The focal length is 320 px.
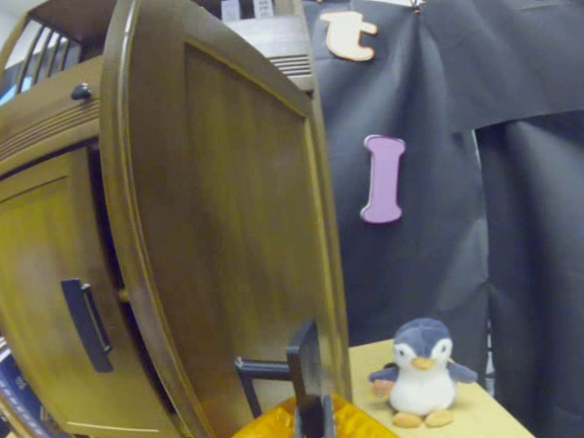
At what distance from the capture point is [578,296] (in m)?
0.467

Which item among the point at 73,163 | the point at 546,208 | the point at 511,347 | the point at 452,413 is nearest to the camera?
the point at 73,163

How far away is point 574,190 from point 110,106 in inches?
30.62

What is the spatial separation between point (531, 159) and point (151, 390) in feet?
3.092

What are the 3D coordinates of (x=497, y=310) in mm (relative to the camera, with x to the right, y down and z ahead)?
(709, 325, 881)

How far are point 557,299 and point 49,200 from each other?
39.19 inches

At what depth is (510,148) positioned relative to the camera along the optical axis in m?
0.688

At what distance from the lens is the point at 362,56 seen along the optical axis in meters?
0.976

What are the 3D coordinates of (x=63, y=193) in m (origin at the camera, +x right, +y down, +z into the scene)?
(-0.291, -0.053, 0.330)

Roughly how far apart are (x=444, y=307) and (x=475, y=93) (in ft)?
2.798

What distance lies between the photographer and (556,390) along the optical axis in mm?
467

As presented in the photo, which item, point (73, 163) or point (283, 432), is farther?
point (73, 163)

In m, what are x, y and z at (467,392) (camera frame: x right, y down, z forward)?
(0.370, 0.395, 0.495)

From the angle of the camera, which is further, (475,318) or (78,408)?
(475,318)

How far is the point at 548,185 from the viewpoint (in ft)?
1.826

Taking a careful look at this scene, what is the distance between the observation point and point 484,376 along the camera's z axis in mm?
972

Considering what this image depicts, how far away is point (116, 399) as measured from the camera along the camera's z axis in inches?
14.21

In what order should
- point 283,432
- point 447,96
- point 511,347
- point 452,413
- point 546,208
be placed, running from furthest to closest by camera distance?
point 447,96 → point 511,347 → point 546,208 → point 452,413 → point 283,432

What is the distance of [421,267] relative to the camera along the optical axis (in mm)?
1025

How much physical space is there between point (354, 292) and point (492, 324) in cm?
53.4

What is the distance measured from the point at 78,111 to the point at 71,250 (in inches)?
8.00

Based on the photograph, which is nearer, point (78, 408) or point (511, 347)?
point (78, 408)

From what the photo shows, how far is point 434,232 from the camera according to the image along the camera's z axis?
101.4 cm
